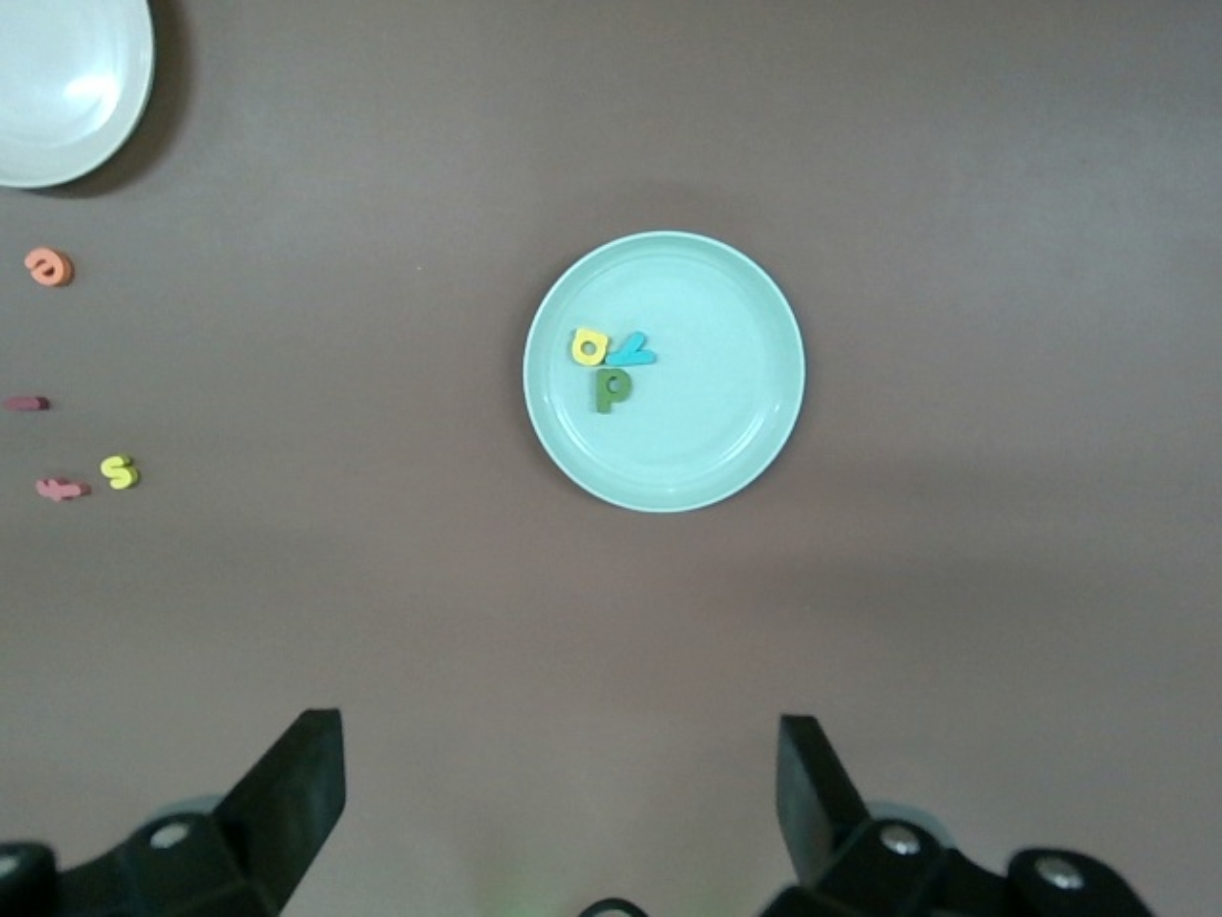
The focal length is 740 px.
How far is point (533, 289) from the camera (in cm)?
53.4
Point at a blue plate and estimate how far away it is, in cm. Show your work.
Pixel: (684, 430)
Edges: (524, 371), (804, 371)
Size in pixels = 804 - 524 = 280 px
Physical size ≈ 19.9 cm
Distance = focal length * physical size / size in pixels = 740 * 19.9 / 280 = 52.6 cm
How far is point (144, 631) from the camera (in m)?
0.600
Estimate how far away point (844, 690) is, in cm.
60.4
